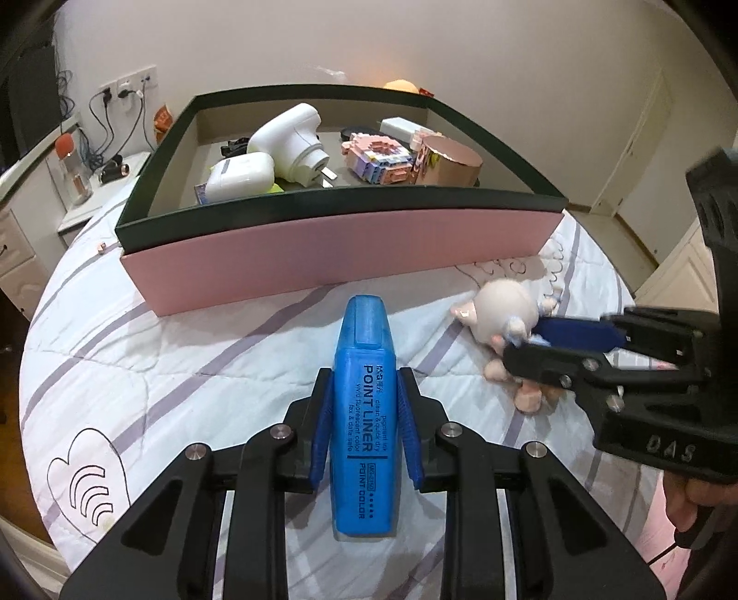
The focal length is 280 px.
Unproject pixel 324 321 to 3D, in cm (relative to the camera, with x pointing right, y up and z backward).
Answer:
(-1.8, -0.9, -14.0)

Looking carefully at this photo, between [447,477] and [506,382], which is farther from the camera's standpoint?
[506,382]

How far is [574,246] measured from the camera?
234 millimetres

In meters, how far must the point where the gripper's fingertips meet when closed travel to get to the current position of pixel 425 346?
0.037

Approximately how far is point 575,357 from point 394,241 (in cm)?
10.3

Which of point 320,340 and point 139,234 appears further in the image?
point 320,340

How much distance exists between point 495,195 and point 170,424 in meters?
0.198

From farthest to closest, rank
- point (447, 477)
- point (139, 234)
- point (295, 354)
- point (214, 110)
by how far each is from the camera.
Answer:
point (214, 110) > point (295, 354) > point (139, 234) > point (447, 477)

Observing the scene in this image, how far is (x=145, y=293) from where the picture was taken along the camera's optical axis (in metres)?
0.107

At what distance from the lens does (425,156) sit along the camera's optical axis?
0.172 meters

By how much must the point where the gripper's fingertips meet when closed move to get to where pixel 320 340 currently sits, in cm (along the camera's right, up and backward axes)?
(-1.9, 1.7, -0.3)

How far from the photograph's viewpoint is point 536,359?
0.110m

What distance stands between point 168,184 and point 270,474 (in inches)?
7.07

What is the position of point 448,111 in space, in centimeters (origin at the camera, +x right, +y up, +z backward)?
(9.9, 22.1, -26.3)

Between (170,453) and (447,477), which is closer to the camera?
(447,477)

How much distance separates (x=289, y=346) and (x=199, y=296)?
0.052m

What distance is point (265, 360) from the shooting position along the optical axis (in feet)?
0.402

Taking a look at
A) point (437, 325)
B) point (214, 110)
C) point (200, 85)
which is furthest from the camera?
point (200, 85)

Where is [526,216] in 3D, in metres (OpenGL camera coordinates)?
(0.110, 0.058, -0.162)

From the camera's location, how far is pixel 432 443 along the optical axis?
75mm

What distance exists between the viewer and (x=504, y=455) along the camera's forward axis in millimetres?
68

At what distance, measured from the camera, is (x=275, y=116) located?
0.817 ft

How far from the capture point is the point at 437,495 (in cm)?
9.8

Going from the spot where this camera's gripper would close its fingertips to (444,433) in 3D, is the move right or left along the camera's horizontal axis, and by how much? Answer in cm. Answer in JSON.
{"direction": "right", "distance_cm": 2.5}

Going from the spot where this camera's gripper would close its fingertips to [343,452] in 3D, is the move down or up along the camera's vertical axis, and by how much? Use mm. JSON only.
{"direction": "down", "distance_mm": 20}

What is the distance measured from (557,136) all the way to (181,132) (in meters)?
2.094

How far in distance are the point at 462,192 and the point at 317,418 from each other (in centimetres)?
12.2
